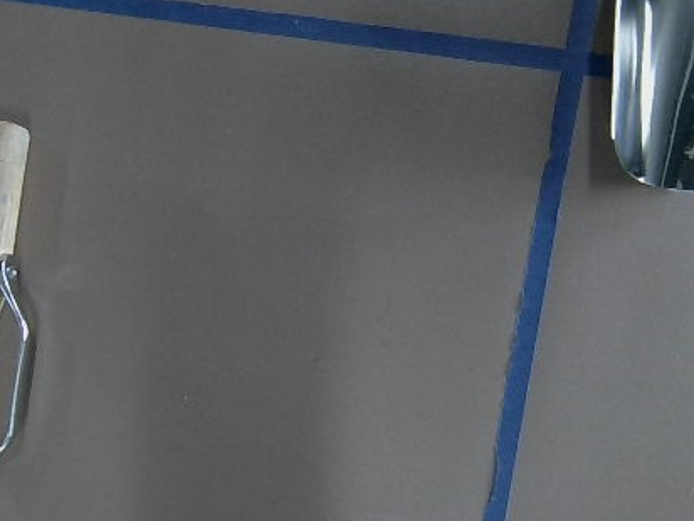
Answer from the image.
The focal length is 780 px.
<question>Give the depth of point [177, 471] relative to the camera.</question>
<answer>36.7 centimeters.</answer>
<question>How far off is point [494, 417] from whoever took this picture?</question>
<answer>36.1 centimeters.</answer>
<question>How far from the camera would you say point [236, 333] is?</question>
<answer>36.7 centimeters.</answer>
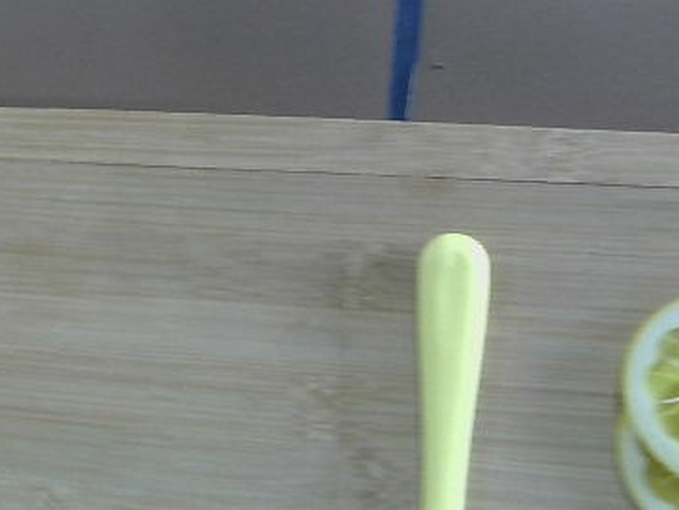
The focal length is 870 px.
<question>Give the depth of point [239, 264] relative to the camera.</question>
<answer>30.4 centimeters.</answer>
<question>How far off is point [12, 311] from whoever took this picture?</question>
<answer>31.5 centimeters.</answer>
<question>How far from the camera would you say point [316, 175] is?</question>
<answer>30.2 centimeters.</answer>
